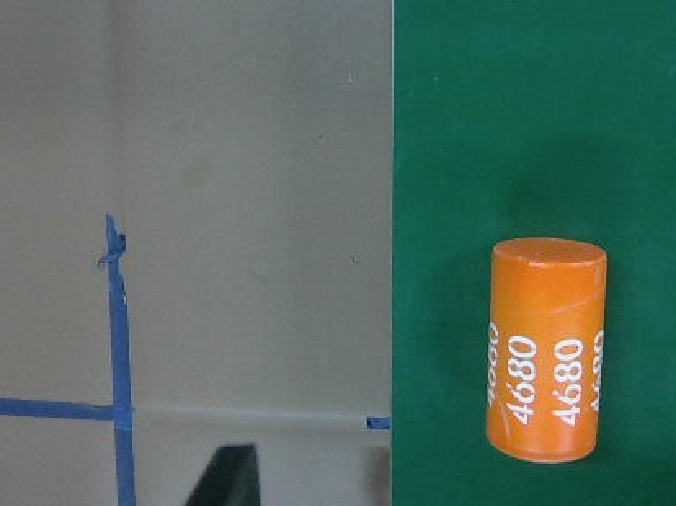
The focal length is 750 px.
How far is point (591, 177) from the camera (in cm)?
31.6
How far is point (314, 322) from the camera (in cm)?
40.7
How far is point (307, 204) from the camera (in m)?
0.399
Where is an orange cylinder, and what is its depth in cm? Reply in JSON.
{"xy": [547, 279], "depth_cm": 28.6}
